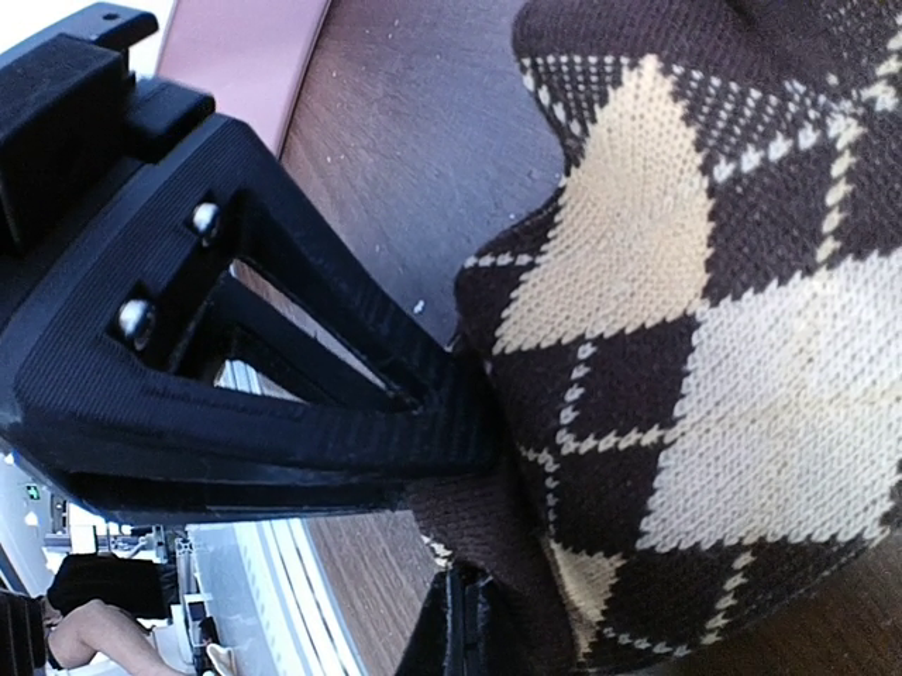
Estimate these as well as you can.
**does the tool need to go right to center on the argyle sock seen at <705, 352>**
yes

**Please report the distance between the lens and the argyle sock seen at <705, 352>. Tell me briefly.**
The argyle sock seen at <705, 352> sits about 5.6cm away.

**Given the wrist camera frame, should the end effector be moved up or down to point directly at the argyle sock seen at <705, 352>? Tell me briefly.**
Nudge it up.

